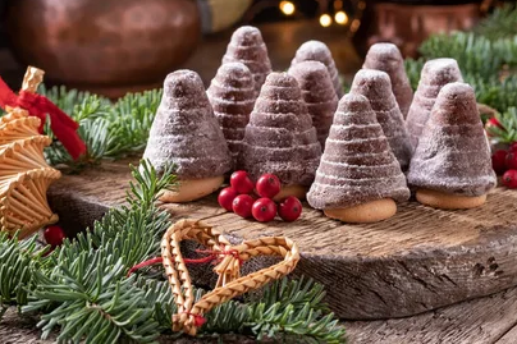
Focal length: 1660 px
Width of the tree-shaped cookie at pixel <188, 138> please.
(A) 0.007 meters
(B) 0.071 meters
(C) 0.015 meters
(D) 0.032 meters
(D)
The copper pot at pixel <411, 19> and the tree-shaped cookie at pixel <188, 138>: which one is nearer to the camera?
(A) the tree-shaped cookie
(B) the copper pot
(A)
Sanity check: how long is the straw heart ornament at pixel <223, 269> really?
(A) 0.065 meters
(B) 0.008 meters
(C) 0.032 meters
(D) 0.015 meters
(A)
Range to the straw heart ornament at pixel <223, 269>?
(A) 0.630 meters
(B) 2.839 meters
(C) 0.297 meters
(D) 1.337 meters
(A)
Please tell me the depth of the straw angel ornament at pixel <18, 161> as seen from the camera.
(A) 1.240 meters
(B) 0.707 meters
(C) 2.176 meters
(B)
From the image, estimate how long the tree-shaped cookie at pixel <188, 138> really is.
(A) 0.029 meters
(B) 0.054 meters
(B)
